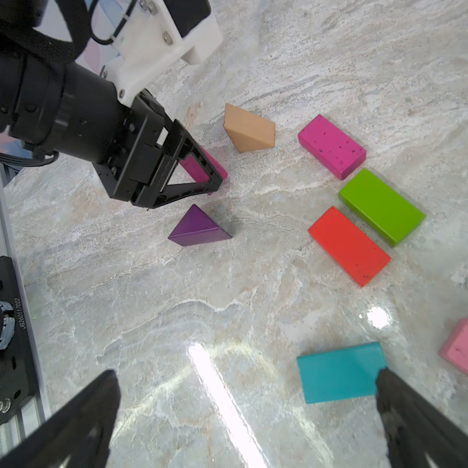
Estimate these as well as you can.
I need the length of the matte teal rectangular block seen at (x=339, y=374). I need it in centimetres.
6.0
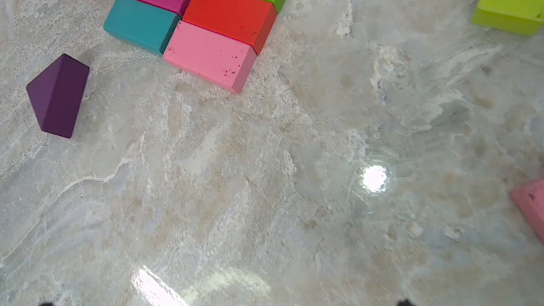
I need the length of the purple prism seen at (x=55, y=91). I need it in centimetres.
5.6
